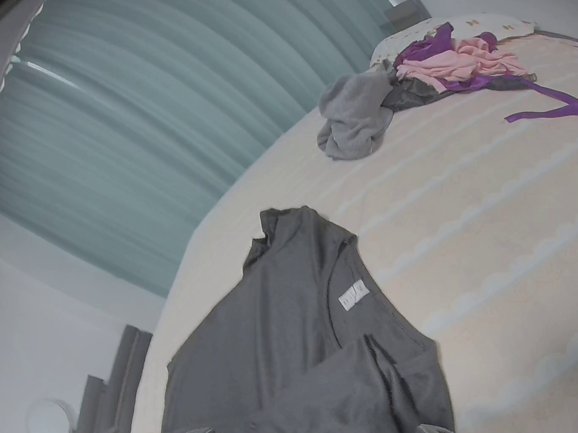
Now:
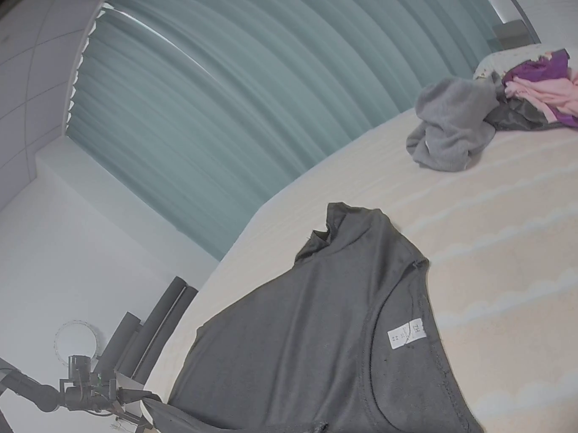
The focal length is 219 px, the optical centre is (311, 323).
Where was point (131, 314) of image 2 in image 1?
[92, 376]
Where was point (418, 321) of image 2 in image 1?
[359, 282]
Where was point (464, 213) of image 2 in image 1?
[376, 190]
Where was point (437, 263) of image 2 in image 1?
[363, 235]
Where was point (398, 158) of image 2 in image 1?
[313, 156]
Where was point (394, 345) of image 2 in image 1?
[346, 307]
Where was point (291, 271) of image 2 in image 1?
[242, 280]
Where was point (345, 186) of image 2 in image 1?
[271, 193]
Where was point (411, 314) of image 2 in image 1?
[353, 279]
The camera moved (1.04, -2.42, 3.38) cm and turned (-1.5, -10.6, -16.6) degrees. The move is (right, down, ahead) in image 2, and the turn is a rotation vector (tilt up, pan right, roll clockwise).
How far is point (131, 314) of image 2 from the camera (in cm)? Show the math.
Same point in image 1: (92, 376)
Lens distortion: too large to triangulate
Depth by eye ≈ 184.9 cm
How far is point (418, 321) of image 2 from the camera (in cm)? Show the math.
Same point in image 1: (359, 282)
Lens distortion: too large to triangulate
Depth by eye ≈ 18.4 cm
